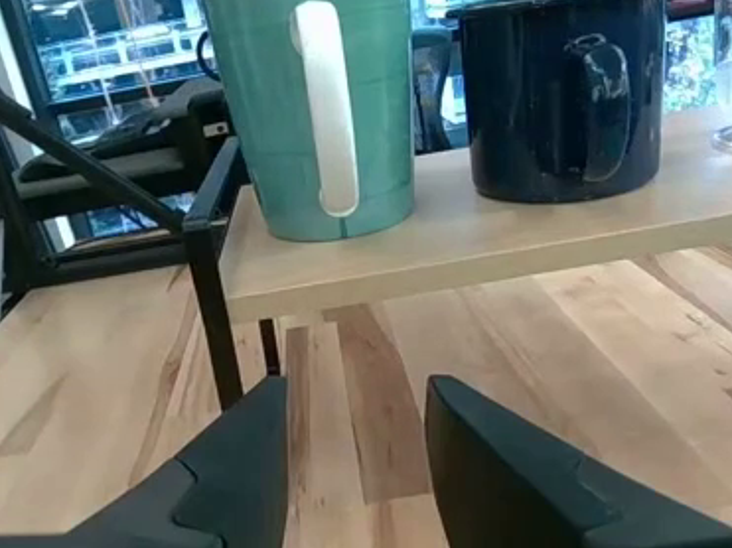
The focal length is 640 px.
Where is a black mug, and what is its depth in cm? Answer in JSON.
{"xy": [561, 44], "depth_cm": 25.8}
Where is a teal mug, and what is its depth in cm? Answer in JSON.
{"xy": [306, 14], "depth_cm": 23.8}
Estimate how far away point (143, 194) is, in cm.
74.9
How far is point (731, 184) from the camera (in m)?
0.278
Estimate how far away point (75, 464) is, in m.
0.425
